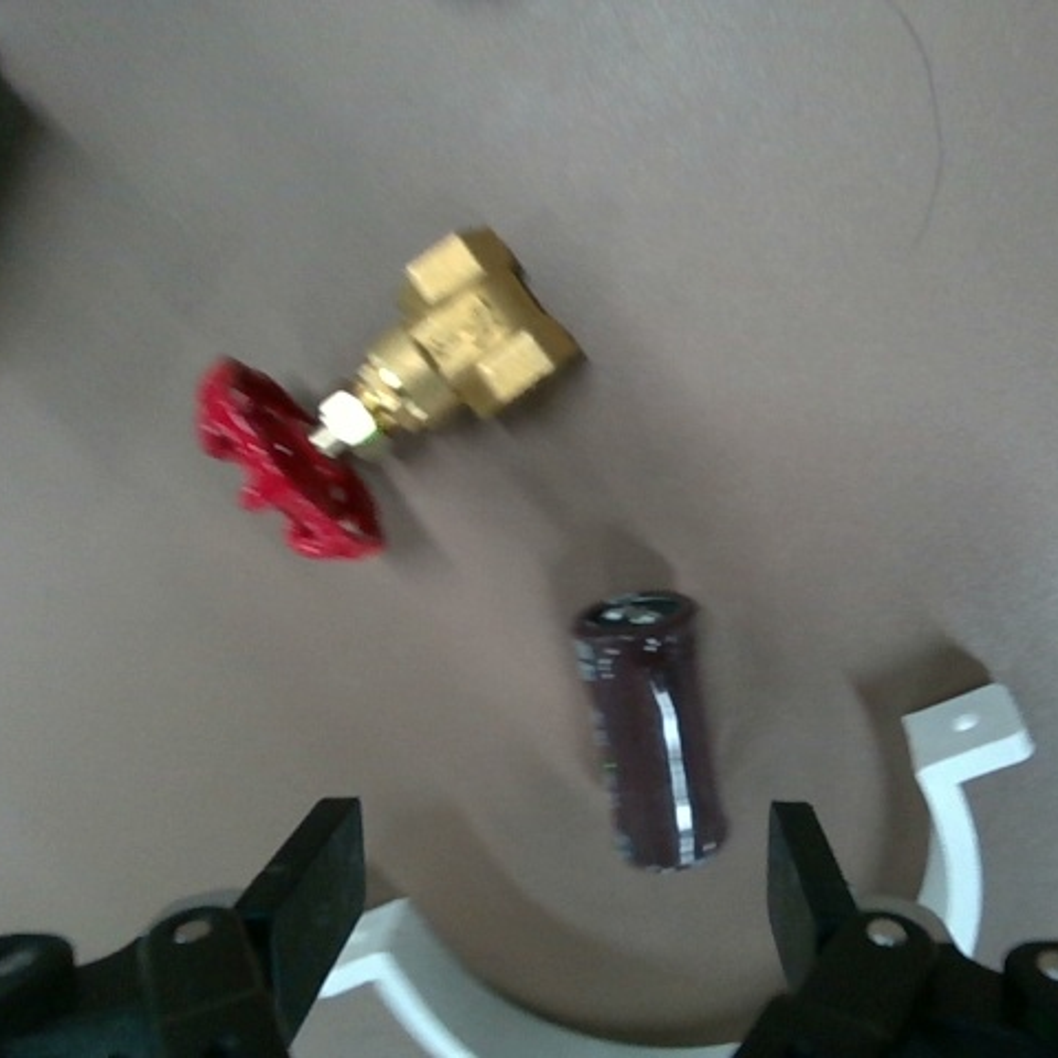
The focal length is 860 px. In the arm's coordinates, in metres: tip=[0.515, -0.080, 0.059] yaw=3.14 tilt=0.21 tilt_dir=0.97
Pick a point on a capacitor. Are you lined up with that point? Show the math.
Capacitor: at (651, 732)
Spot straight below the gripper: (593, 758)
Gap right in the picture ~ 0.014 m
Gap up in the picture ~ 0.008 m
Picture right, in the arm's axes = (cos(yaw), sin(yaw)) = (cos(3.14), sin(3.14)) = (-1.000, 0.002)
Picture up, in the arm's axes = (-sin(yaw), cos(yaw)) = (-0.002, -1.000)
Move = gap right * picture right + gap up * picture up = 0.014 * (-1.000, 0.002) + 0.008 * (-0.002, -1.000) = (-0.014, -0.008) m
Target = tip + move = (0.515, -0.080) + (-0.014, -0.008) = (0.501, -0.088) m
Length of the move = sqrt((-0.014)**2 + (-0.008)**2) = 0.016 m
Lined up (within 0.02 m)? 0.016 < 0.02, so yes
